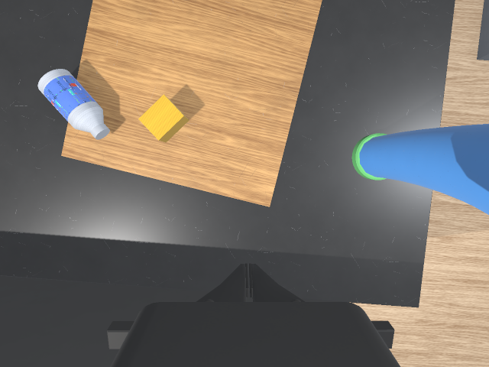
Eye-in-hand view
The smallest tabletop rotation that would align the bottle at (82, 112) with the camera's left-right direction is 49°.
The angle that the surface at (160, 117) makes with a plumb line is 90°.
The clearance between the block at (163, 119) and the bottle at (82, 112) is 6 cm.
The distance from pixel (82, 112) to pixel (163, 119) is 14 cm.
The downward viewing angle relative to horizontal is 87°.
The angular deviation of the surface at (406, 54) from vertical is 90°.
